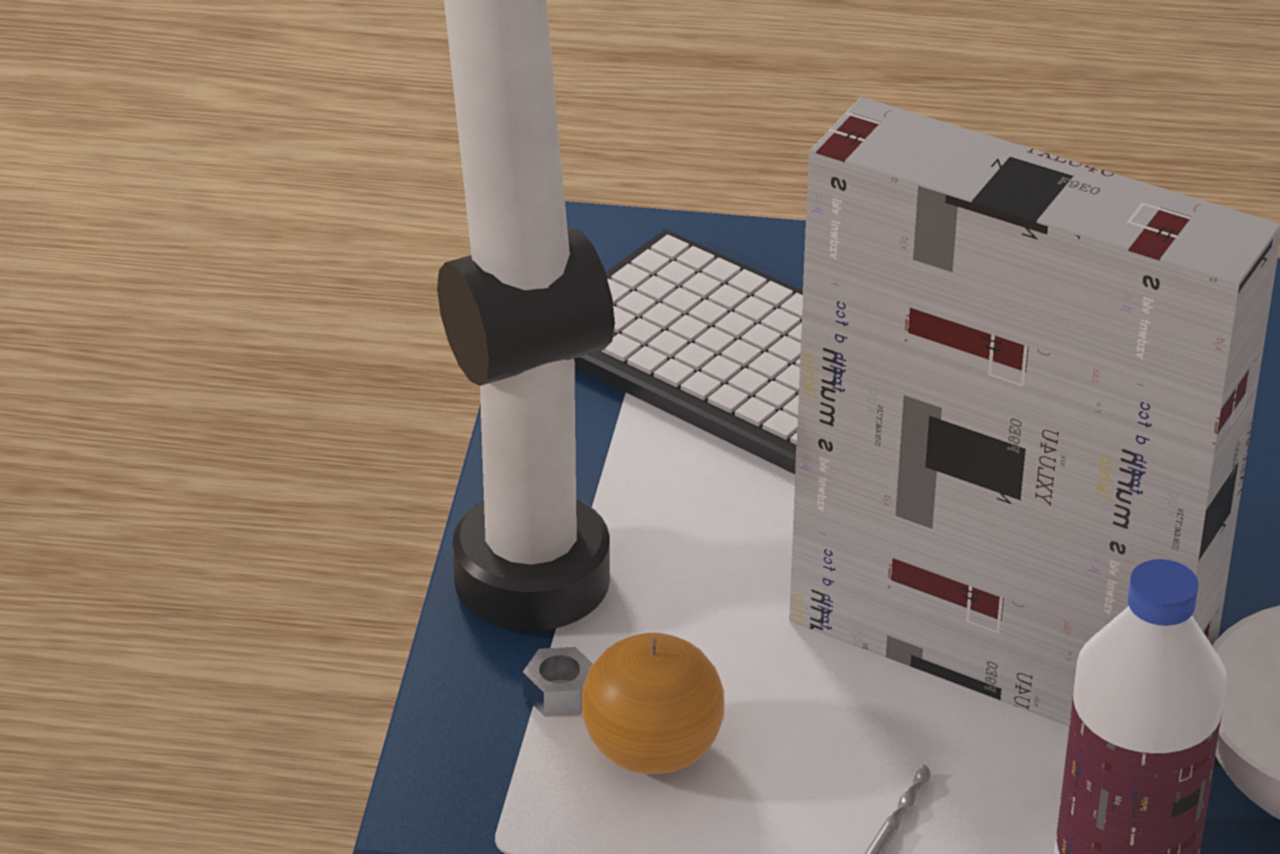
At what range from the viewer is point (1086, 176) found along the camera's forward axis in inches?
57.52

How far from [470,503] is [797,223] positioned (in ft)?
1.069

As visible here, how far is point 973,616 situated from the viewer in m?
1.591

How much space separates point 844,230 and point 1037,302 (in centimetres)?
9.9

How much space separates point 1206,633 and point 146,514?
4.390 ft

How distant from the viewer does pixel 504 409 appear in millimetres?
1583

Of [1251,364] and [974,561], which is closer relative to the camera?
[1251,364]

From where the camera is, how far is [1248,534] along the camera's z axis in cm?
171.9

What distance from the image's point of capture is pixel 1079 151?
3.140 meters

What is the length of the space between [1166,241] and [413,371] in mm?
1505

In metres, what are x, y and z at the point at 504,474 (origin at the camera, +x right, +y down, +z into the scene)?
(-0.068, 0.024, 1.610)

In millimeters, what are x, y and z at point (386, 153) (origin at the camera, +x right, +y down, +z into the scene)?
(-249, -268, 3134)

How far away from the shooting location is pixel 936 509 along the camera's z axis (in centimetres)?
156.3

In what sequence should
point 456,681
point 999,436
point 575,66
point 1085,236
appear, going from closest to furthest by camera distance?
1. point 1085,236
2. point 999,436
3. point 456,681
4. point 575,66

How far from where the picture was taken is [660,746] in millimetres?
1536

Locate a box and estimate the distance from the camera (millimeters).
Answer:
(1012, 399), 1499 millimeters

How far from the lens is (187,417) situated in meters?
2.808

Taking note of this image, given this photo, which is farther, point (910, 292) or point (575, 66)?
point (575, 66)
